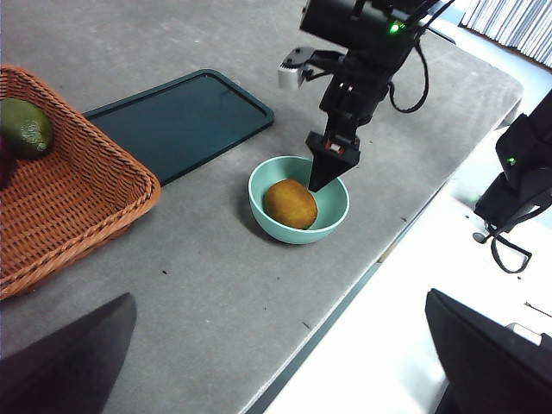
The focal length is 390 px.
**Does the TCP fall short of the green fruit @ (25, 127) after 800 millimetres along its heading? True or false?**
false

**In this wrist-cam shot, is the green fruit @ (25, 127) on the left or the right side of the fingers?**
left

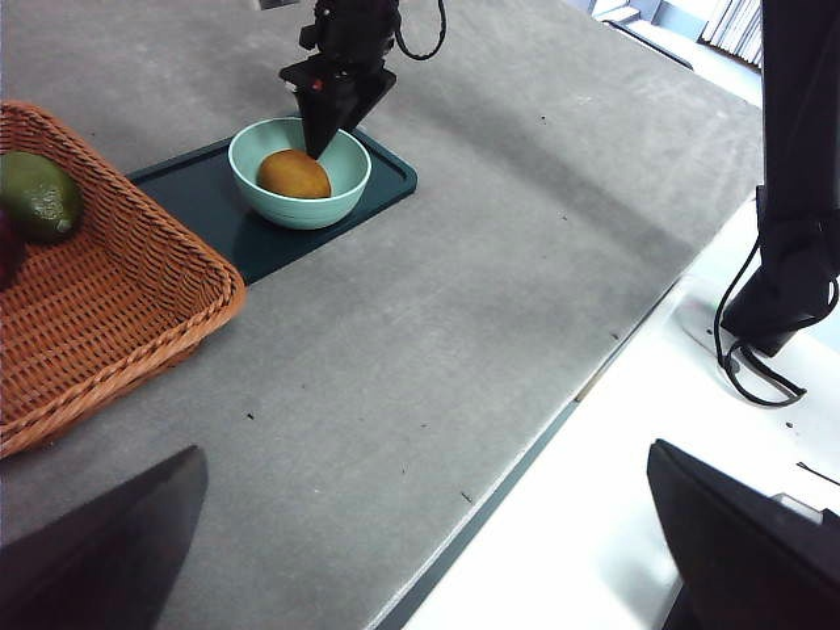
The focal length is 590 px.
**Does the TCP fall short of the orange-brown fruit @ (293, 172) after 670 millimetres along its heading? True or false?**
false

**In this wrist-cam shot, is the orange-brown fruit @ (293, 172) on the left or the right side of the fingers?**
left

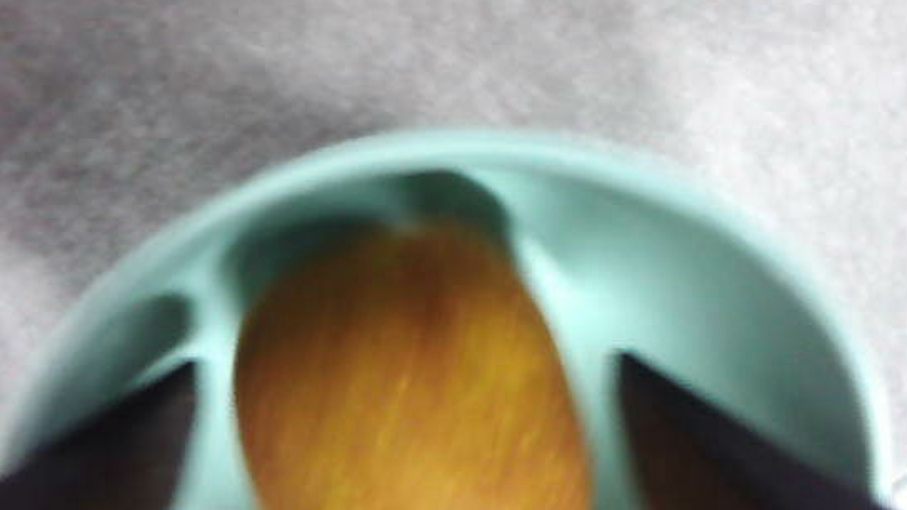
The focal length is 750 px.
**Does the TCP fall short of the bowl @ (532, 149) after 20 millimetres along its heading? True or false?**
true

**In this wrist-cam shot, is the bowl @ (532, 149) on the left or the right side of the fingers?**
right

